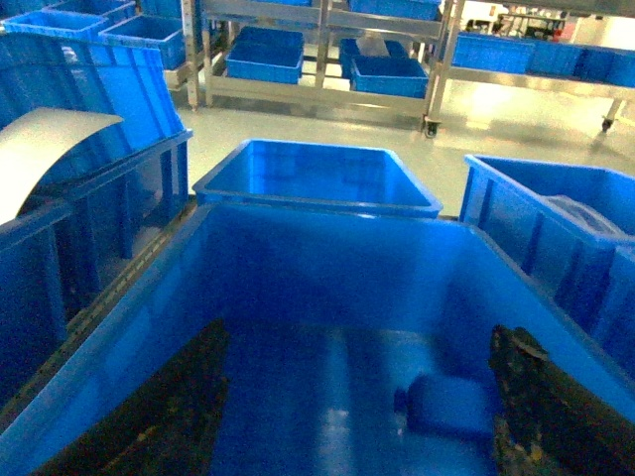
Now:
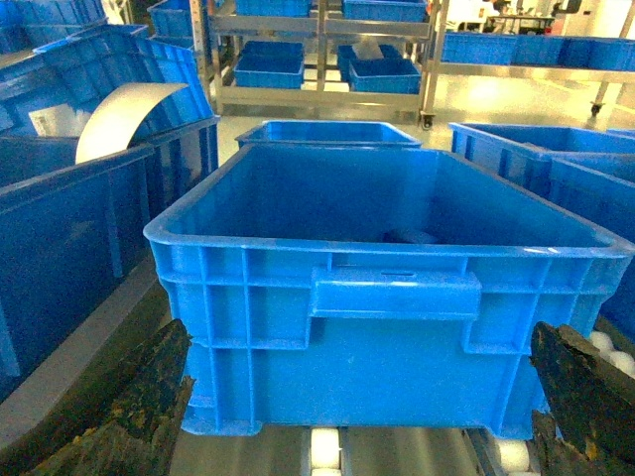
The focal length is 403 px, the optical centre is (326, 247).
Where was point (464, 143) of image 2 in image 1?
[484, 186]
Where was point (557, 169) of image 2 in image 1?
[621, 265]
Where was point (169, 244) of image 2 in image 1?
out of view
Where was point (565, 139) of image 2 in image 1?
[597, 184]
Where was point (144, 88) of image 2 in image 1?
[59, 122]
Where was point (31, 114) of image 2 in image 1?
out of view
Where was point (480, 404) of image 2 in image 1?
out of view
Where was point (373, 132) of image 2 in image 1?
[375, 161]
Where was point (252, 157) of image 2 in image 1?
[213, 221]
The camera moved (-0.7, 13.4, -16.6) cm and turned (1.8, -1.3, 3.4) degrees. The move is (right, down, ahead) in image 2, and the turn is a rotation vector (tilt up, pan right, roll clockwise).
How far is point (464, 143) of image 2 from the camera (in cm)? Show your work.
Same point in image 1: (484, 186)
Lens distortion: small
Corrected for the turn = (484, 186) rotated by (-1.8, 1.3, -3.4) degrees = (490, 189)
Parallax in y = 189 - 143 = 46 px
Pixels from centre = 189 - 247 = -58 px
Depth = (focal length × move down - pixels from centre × move ahead) / parallax = (403 × 13.4 - (-58) × (-16.6)) / 46 = (5400.2 - 962.8) / 46 = 4437.4 / 46 = 96.5 cm
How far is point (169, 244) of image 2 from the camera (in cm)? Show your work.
Same point in image 1: out of view, so can't triangulate
Depth ≈ 24.4 cm
